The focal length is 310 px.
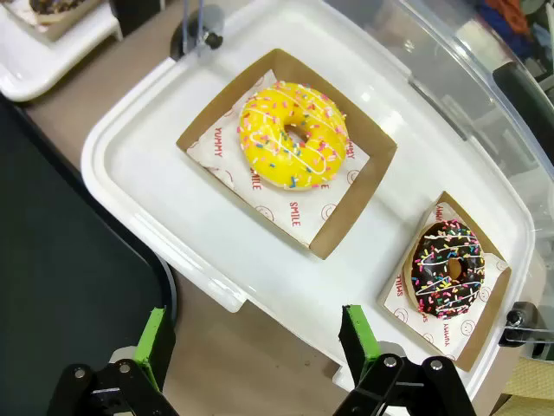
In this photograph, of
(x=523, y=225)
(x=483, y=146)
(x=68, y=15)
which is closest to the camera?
(x=68, y=15)

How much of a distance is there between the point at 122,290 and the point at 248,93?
0.647ft

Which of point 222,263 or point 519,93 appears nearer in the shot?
point 519,93

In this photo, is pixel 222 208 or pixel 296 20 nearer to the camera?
pixel 222 208

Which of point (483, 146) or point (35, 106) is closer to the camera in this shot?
point (35, 106)

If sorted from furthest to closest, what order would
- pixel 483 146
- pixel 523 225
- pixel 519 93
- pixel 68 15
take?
pixel 523 225 → pixel 483 146 → pixel 68 15 → pixel 519 93

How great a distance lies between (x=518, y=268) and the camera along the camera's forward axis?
30.5cm

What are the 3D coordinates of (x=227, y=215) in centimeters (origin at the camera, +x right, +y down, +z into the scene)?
(-4.0, 0.1, 25.0)

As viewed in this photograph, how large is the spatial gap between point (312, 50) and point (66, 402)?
0.344 m

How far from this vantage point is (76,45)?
0.223 m

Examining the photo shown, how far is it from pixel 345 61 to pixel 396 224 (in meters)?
0.180

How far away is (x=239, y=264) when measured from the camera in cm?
24.5

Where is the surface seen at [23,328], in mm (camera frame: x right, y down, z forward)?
(-221, 100, 195)

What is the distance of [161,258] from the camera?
22.7cm

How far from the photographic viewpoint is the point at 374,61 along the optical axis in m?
0.311

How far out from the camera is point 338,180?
10.77 inches

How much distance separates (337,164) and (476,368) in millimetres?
269

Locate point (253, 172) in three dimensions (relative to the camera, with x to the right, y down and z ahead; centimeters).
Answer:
(-2.0, -3.4, 25.8)

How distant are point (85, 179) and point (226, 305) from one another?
14.4 centimetres

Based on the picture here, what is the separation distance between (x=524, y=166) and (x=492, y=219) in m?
0.078

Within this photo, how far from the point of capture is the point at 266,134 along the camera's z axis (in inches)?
9.02

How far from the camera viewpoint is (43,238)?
0.703 ft

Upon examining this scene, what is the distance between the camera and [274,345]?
24.7 cm
